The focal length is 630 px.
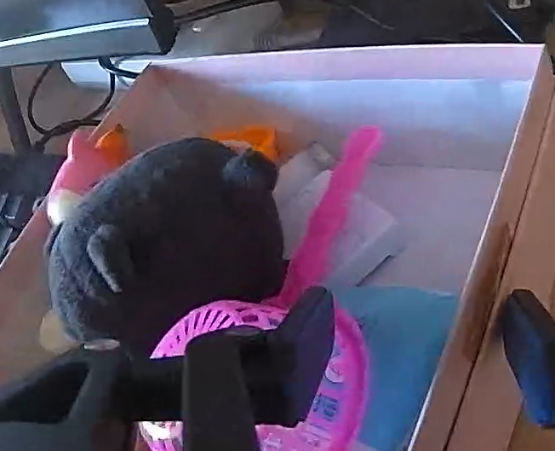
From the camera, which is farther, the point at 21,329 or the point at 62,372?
the point at 21,329

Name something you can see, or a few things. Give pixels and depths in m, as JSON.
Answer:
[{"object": "basket", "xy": [350, 385], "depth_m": 0.157}, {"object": "plush", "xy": [176, 235], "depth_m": 0.205}]

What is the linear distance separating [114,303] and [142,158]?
5.3cm

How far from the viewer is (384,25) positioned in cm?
31.1

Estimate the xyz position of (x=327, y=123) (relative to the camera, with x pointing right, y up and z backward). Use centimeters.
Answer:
(2.2, 4.5, -27.6)

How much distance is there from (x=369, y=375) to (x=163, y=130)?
19.0 centimetres

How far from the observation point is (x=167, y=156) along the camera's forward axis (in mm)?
221

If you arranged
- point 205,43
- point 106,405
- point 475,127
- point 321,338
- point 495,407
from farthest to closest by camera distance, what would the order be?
point 205,43
point 475,127
point 495,407
point 321,338
point 106,405

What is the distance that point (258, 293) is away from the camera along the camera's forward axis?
21.5cm

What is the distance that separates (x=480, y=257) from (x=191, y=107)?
0.197 meters

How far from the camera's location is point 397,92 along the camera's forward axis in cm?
24.0

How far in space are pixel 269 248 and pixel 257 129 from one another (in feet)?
0.334

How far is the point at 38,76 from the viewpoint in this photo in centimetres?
53.0

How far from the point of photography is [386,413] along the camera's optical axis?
0.161 metres

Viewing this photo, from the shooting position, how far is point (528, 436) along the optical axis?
0.185m

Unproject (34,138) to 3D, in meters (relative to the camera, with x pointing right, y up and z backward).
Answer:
(-0.188, 0.061, -0.459)

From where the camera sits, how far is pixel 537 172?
0.615 ft

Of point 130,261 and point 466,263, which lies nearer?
point 130,261
